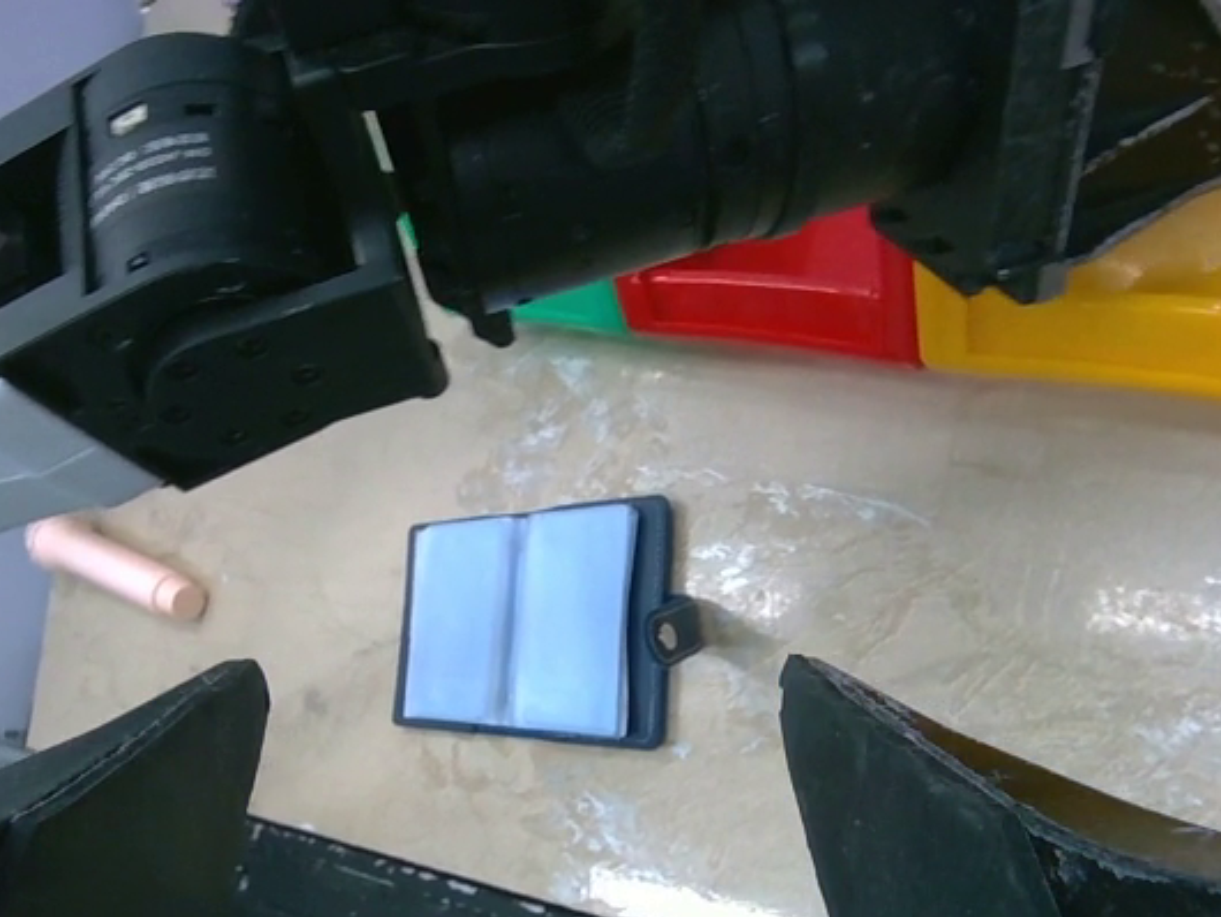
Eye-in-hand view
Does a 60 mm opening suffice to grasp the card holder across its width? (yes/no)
no
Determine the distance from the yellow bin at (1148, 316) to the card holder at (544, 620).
242 mm
